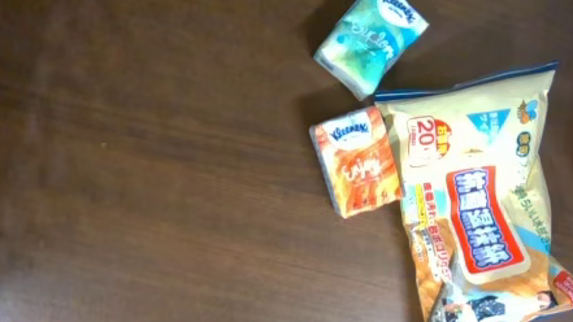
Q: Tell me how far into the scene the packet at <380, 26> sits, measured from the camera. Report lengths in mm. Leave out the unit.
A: 314
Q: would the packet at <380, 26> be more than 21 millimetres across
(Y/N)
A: Y.
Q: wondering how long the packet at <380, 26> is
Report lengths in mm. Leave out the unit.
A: 75
